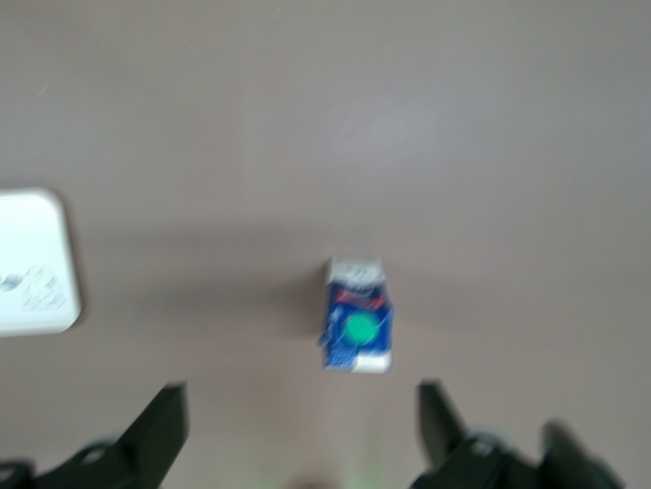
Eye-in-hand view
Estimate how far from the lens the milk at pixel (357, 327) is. 427 millimetres
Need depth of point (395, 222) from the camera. 614 millimetres
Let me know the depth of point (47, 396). 661 millimetres
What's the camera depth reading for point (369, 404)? 671 millimetres
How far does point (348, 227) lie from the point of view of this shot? 615 millimetres
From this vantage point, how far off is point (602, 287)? 637 millimetres
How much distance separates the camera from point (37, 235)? 605 millimetres
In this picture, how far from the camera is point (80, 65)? 566 millimetres
